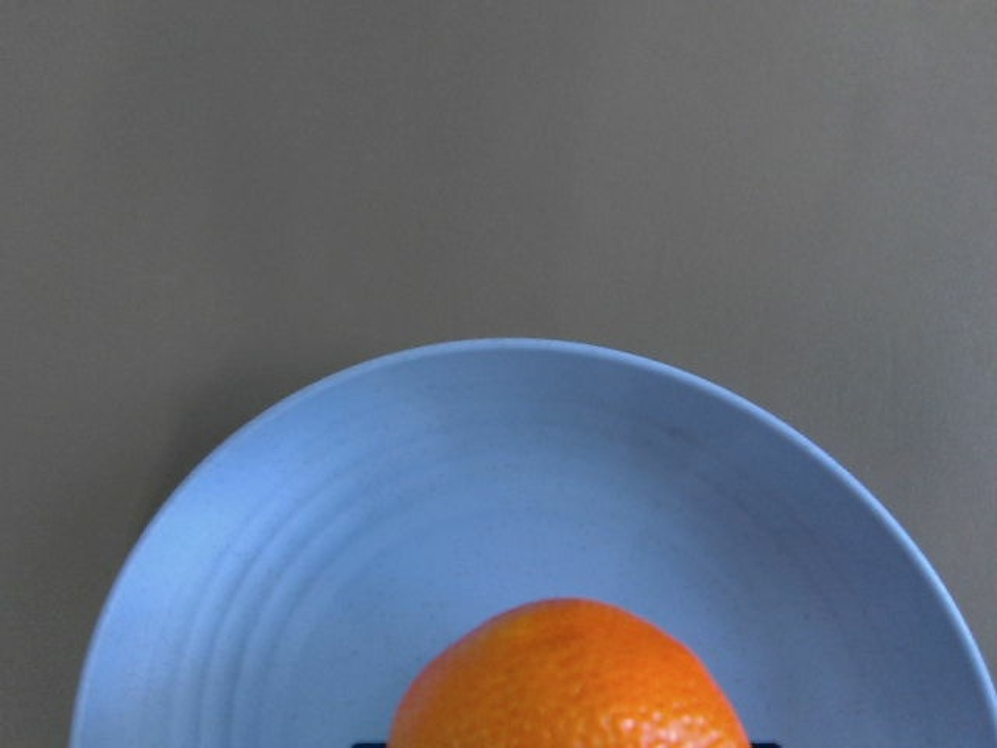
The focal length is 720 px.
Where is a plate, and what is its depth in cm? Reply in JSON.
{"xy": [447, 483], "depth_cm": 19.9}
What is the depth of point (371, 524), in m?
0.202
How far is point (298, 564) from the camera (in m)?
0.203
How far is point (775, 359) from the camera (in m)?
0.196
